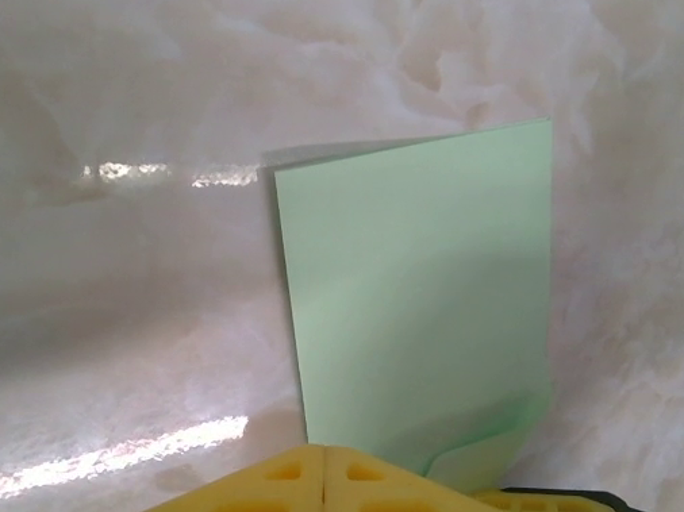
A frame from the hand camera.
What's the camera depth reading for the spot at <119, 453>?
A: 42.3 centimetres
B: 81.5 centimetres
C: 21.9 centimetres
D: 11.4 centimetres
D
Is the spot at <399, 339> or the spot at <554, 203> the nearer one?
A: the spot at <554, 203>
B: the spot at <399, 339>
B
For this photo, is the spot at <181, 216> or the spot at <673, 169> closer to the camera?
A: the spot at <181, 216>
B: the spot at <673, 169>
A
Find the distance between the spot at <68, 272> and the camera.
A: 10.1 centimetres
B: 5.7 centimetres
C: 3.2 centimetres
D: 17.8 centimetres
A
